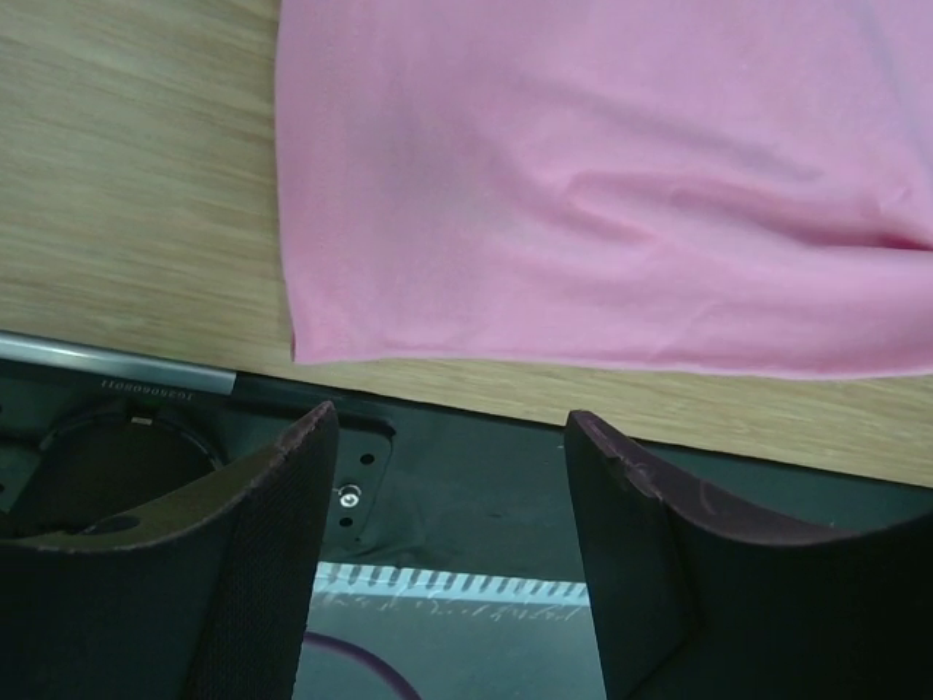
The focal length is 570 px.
Robot self-check: advance 20 cm in gripper direction; still short of the pink hem near (583,343)? Return a boolean.

false

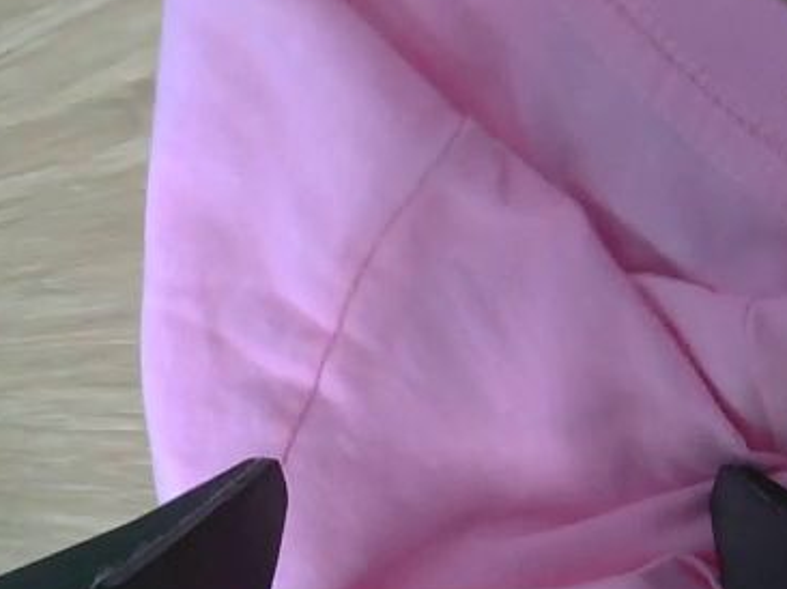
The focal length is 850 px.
Robot self-check: advance 1.5 cm in gripper direction; still short of the pink cloth near (527,250)? Return a boolean.

true

